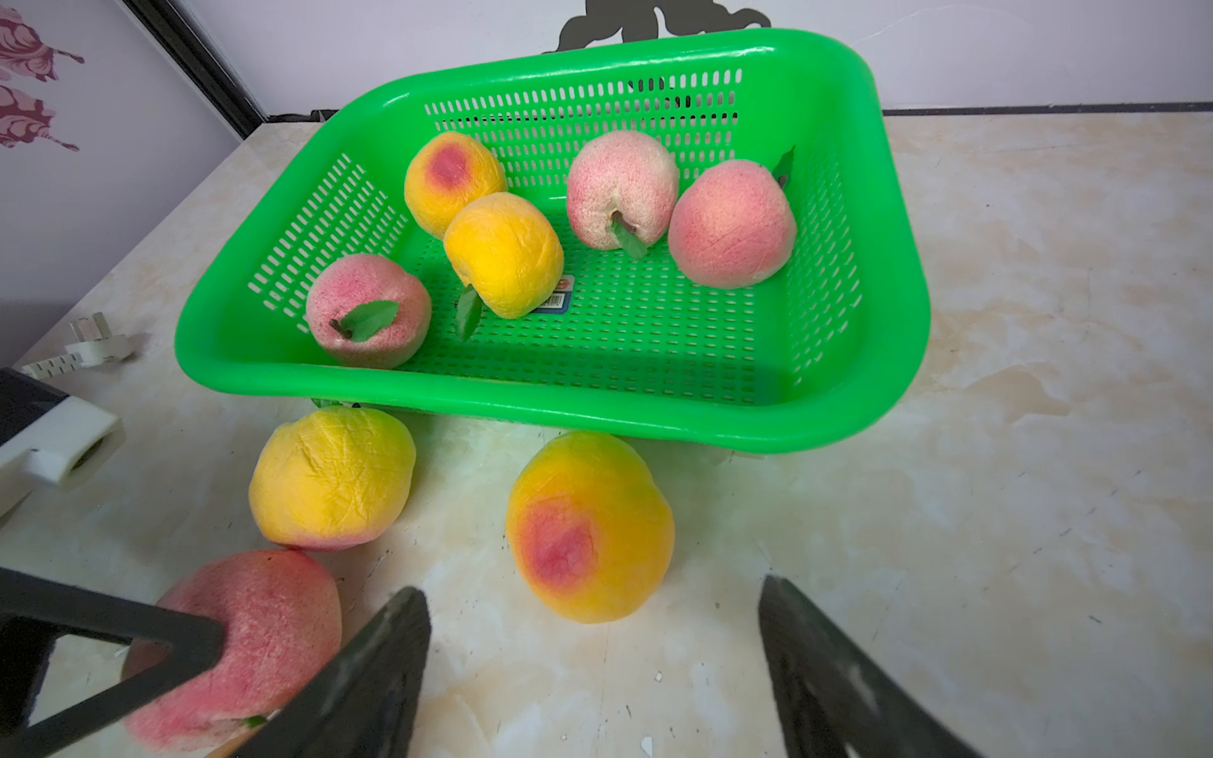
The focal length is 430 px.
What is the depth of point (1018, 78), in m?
0.340
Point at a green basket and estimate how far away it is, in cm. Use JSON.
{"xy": [772, 367], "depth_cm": 26.1}
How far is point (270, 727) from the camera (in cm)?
6.1
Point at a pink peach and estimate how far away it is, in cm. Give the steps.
Location: (735, 222)
Edges: (703, 174), (757, 282)
Apparent size = √((757 − 703)² + (282 − 174)²) = 121 px
Actual size ≈ 6.9 cm
Distance from the camera = focal length × actual size ÷ apparent size = 430 × 6.9 ÷ 121 = 24.5 cm
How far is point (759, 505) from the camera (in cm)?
22.5
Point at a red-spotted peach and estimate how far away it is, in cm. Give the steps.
Location: (587, 517)
Edges: (518, 567), (658, 490)
Apparent size = √((658 − 518)² + (567 − 490)²) = 160 px
Actual size ≈ 6.8 cm
Distance from the camera = focal length × actual size ÷ apparent size = 430 × 6.8 ÷ 160 = 18.3 cm
